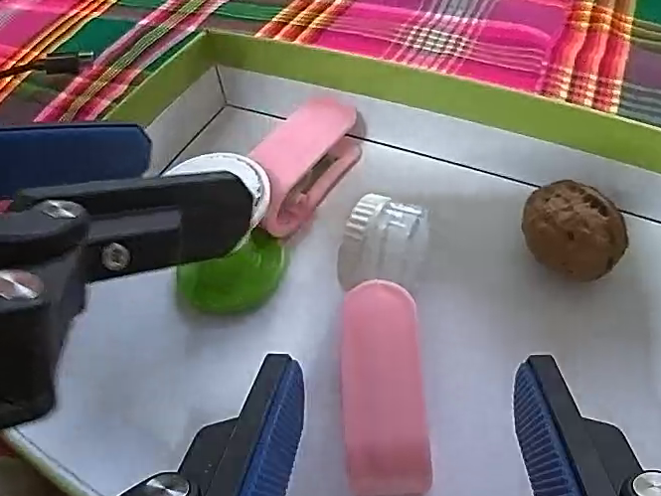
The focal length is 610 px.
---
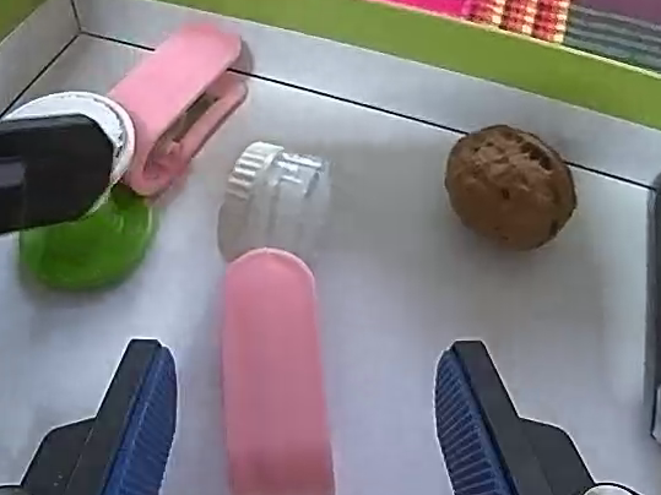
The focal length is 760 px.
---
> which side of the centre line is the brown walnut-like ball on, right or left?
right
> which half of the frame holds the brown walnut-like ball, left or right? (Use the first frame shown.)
right
